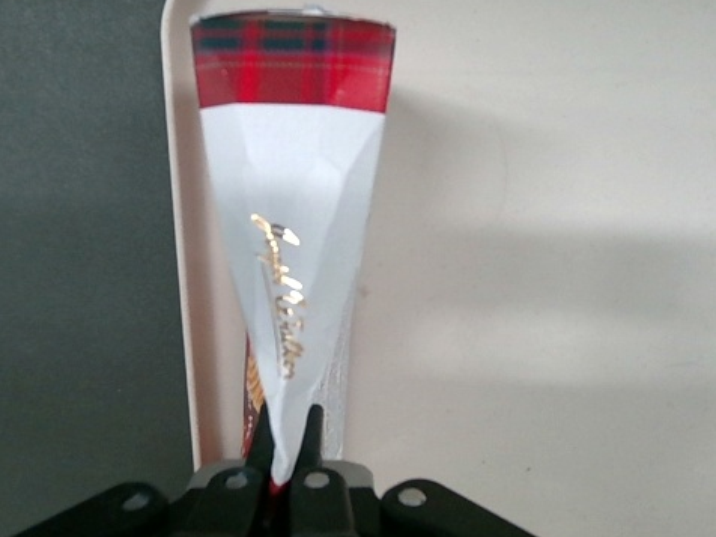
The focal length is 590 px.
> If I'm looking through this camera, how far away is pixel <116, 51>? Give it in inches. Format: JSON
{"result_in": 8.3}
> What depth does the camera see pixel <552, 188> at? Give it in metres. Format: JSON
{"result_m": 0.222}
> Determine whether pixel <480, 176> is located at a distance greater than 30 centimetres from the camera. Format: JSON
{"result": false}
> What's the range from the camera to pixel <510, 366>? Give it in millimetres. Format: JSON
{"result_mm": 235}
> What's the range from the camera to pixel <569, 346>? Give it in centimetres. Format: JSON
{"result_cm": 23.4}
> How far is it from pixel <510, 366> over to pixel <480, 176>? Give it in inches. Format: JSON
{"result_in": 3.0}
